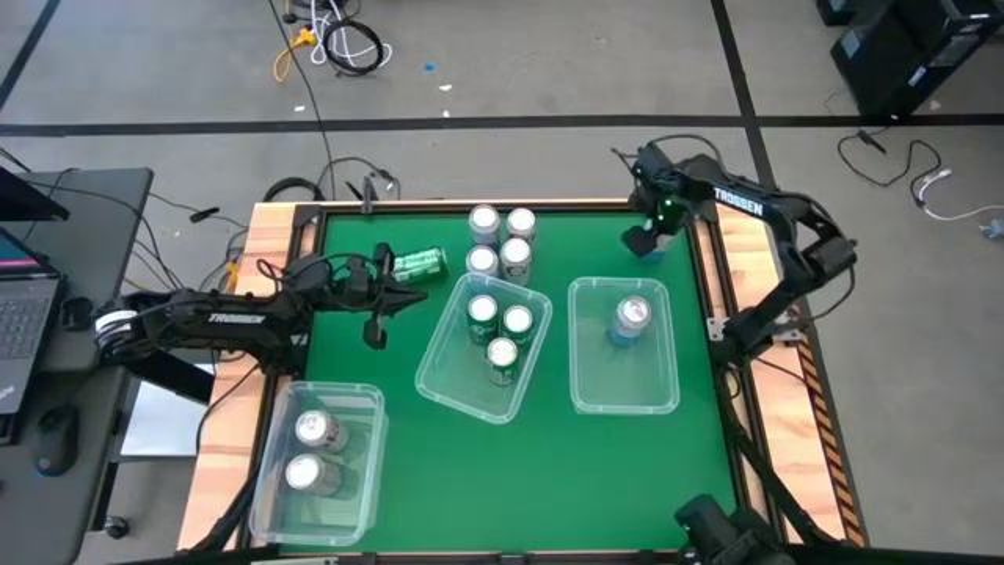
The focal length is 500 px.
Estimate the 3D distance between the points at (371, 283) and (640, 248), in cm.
51.9
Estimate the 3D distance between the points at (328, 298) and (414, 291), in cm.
15.0
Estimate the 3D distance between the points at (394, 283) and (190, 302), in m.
0.308
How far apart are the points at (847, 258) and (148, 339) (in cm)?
97.1
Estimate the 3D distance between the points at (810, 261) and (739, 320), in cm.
23.6
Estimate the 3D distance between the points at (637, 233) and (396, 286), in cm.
48.2
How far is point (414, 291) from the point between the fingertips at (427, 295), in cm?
2.4
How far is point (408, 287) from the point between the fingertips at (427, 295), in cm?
3.6
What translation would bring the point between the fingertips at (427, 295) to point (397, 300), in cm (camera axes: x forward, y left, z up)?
-1.5, 5.0, -0.8
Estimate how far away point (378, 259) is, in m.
0.888
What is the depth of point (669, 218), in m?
0.949
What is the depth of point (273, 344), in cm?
88.9
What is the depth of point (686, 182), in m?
0.833
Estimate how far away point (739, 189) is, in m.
0.763
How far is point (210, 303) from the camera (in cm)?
75.1
